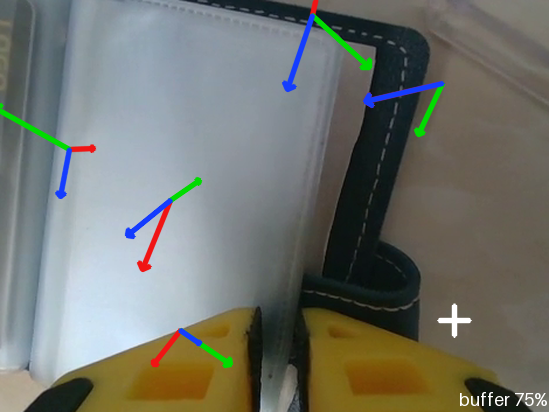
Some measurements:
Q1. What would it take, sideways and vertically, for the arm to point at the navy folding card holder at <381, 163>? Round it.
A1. 0.02 m right and 0.03 m up should do it.

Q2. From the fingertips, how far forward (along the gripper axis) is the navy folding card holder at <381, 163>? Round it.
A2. Roughly 0.01 m.

